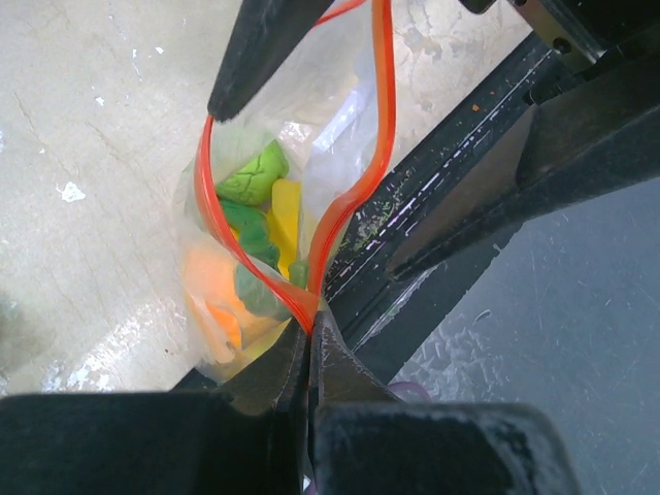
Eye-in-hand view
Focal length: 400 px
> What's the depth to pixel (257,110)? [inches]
15.2 in
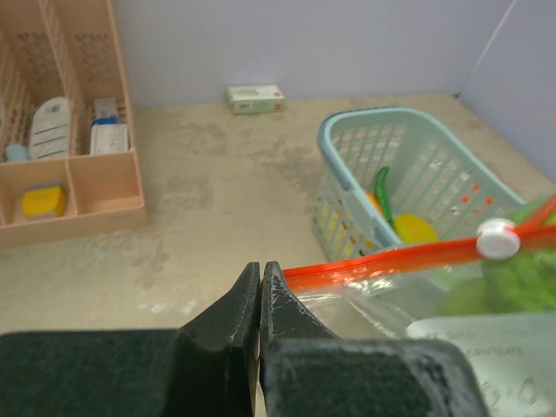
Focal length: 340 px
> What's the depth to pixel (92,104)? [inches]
25.0 in
